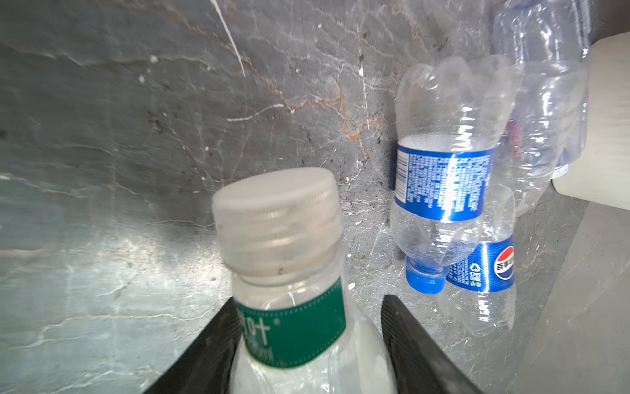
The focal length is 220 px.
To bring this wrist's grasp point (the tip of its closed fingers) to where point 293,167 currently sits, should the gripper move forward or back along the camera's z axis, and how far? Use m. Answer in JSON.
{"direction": "forward", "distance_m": 0.044}

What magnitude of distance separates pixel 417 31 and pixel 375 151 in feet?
0.287

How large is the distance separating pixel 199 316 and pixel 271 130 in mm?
110

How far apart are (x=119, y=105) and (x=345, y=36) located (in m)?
0.124

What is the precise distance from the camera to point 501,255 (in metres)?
0.175

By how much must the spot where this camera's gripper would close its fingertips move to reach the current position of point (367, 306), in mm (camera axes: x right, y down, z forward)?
(48, 50, 104)

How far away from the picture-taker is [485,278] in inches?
7.08

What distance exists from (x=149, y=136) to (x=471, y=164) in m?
0.171

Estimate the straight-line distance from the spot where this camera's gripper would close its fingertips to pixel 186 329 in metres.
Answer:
0.085

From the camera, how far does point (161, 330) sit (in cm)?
12.2

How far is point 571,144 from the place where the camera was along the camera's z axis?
21.7 cm

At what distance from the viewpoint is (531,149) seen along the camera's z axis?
0.570ft

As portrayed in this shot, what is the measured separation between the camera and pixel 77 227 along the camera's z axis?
0.097 m

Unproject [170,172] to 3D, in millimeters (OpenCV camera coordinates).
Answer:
(-72, -6, 109)

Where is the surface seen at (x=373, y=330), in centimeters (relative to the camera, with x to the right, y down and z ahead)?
(2.0, 4.6, 7.6)

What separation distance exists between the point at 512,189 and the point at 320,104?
0.604 feet

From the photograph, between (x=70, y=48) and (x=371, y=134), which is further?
(x=371, y=134)

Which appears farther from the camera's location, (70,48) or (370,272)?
(370,272)

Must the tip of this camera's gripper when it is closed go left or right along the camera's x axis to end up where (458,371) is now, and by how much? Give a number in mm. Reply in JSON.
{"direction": "right", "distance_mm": 37}

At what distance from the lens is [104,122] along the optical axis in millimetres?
94

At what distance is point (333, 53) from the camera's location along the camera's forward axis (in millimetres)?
136

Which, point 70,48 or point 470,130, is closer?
point 70,48

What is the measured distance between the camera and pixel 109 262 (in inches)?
4.13

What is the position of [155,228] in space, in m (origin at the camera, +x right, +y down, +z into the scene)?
(-0.080, 0.020, 0.111)

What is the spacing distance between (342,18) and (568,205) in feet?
1.784

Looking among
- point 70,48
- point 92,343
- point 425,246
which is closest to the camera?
point 70,48

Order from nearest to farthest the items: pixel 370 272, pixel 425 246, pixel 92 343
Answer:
pixel 92 343 < pixel 425 246 < pixel 370 272
